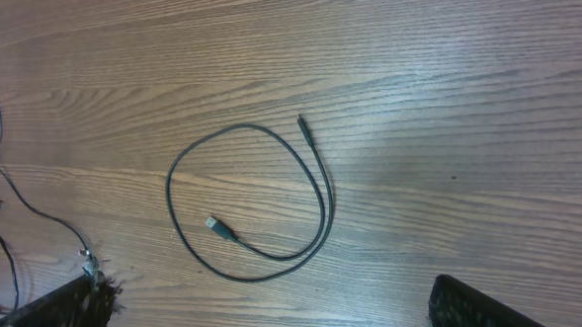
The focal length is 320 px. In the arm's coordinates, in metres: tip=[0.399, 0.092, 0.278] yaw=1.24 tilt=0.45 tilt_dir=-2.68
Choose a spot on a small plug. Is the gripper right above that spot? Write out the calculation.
Small plug: pixel (215, 224)
Spot straight below the gripper: (358, 175)
Offset right in the image ≈ -0.182 m
Offset up in the image ≈ -0.075 m
Image right, in the arm's axes = (cos(yaw), sin(yaw)) = (cos(1.24), sin(1.24)) = (0.325, 0.946)
Image up, in the arm's axes = (-sin(yaw), cos(yaw)) = (-0.946, 0.325)
Move = offset right × image right + offset up × image up = -0.182 × (0.325, 0.946) + (-0.075) × (-0.946, 0.325) = (0.012, -0.197) m
Target = tip + move = (0.399, 0.092) + (0.012, -0.197) = (0.411, -0.105) m
Distance to move = √(0.012² + (-0.197)²) = 0.197 m
Lined up (within 0.02 m)? 0.197 ≥ 0.02, so no
